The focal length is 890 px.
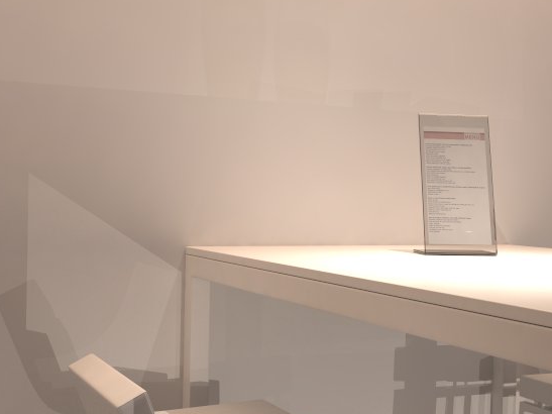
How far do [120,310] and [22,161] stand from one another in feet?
1.35

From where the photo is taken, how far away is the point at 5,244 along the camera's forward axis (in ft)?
6.64

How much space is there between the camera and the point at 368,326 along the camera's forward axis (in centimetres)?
242

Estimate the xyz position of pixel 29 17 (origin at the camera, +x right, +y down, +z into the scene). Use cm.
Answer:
(-55, -42, 204)

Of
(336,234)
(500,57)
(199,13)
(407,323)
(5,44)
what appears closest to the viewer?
(407,323)

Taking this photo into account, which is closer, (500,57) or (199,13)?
(199,13)

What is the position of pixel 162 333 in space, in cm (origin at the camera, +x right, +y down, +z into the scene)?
(-27, 31, 218)

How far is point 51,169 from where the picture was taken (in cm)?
206

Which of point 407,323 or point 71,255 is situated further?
point 71,255

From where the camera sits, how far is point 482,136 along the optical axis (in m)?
2.11

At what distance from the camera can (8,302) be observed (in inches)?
79.9

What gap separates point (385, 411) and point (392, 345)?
18 centimetres

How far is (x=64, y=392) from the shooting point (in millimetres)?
2083

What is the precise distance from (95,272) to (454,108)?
1.10 metres

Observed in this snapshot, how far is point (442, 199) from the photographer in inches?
81.3

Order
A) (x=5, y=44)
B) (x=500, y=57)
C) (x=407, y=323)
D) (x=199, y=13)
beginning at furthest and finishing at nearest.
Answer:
1. (x=500, y=57)
2. (x=199, y=13)
3. (x=5, y=44)
4. (x=407, y=323)

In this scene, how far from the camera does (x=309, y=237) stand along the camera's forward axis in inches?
92.0

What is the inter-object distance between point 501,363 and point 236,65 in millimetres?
1145

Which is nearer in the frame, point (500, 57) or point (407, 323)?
point (407, 323)

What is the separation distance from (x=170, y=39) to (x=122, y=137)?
265 millimetres

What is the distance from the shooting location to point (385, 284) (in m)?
1.35

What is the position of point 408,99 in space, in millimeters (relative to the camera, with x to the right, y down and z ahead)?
(365, -297, 2455)

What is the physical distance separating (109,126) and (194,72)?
25cm
